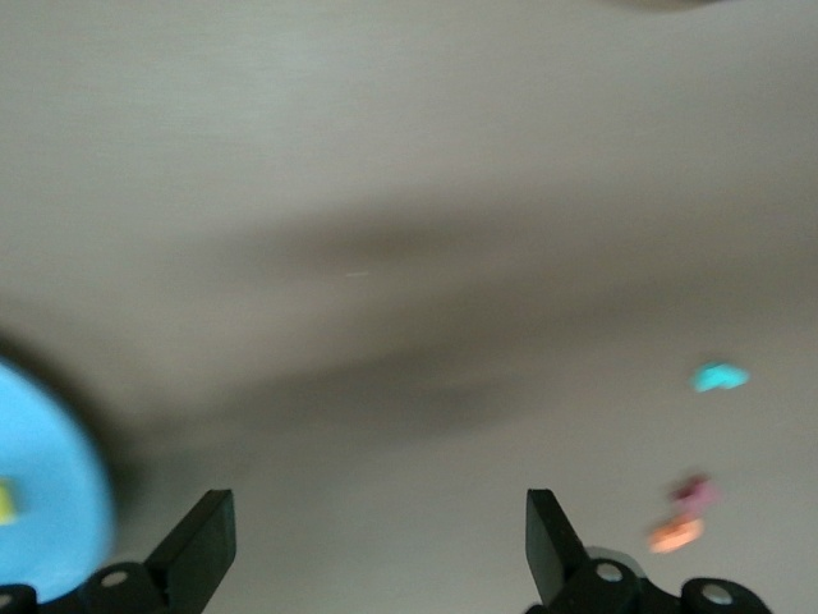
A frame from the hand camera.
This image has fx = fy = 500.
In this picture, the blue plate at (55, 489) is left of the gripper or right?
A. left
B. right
A.
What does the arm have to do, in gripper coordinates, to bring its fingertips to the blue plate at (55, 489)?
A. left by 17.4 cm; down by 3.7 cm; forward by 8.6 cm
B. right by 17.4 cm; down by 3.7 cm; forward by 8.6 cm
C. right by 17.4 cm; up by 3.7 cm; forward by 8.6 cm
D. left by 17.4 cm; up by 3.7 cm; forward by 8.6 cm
A.
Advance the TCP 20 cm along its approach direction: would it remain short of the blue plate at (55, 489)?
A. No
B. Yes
A.
